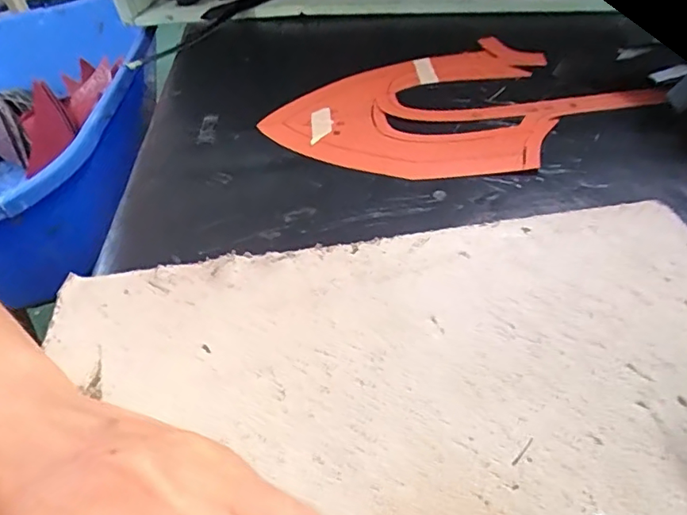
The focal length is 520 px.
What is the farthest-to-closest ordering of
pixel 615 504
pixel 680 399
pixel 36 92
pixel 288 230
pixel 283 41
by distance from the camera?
pixel 36 92, pixel 283 41, pixel 288 230, pixel 680 399, pixel 615 504

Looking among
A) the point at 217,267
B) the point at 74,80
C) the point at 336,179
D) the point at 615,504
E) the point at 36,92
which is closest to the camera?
the point at 615,504

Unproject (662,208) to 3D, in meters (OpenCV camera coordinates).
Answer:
(0.160, -0.025, 0.263)

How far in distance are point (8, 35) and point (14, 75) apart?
0.064 meters

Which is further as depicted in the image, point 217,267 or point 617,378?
point 217,267

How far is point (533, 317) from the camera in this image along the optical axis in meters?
0.217

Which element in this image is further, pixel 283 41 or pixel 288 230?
pixel 283 41

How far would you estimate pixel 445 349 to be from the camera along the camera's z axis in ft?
0.689

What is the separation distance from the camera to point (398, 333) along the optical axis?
217 mm

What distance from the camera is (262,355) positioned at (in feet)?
0.708

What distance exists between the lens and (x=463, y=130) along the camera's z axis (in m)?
0.390

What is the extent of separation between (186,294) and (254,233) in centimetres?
8.2

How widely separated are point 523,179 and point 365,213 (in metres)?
0.104

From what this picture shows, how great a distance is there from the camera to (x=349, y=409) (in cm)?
19.3

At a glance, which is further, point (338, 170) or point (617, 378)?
point (338, 170)

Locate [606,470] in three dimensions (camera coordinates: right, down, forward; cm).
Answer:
(8.5, 6.9, 16.8)

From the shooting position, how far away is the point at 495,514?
0.162 metres

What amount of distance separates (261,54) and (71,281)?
0.406 m

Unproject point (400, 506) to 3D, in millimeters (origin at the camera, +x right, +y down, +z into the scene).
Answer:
(18, 79, 166)

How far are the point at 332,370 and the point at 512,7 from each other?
1.623 ft

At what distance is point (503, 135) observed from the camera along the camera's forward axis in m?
0.372

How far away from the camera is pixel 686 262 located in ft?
0.768

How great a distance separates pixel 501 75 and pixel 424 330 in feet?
1.029
